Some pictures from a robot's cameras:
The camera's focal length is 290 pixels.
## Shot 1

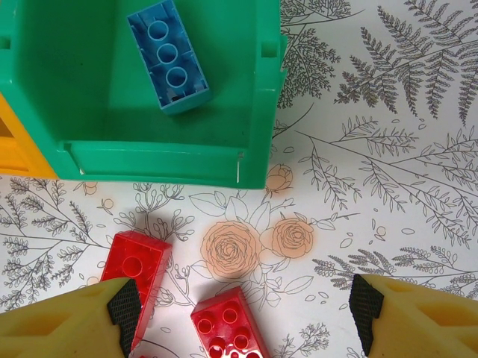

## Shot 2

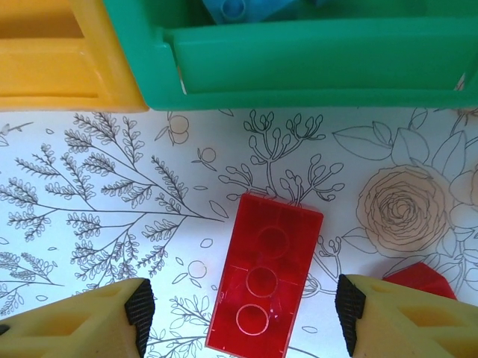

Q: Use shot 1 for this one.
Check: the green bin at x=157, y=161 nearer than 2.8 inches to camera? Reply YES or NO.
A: NO.
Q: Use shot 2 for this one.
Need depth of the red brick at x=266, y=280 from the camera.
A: 4.5 inches.
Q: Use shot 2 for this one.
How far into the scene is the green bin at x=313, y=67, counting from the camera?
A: 3.6 inches.
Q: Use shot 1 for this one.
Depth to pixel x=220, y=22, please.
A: 7.8 inches.
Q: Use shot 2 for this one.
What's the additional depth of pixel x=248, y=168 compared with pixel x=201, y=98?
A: 1.3 inches.
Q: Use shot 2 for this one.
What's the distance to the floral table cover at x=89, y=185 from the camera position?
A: 5.7 inches.
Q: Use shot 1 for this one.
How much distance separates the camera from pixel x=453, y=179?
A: 7.3 inches.
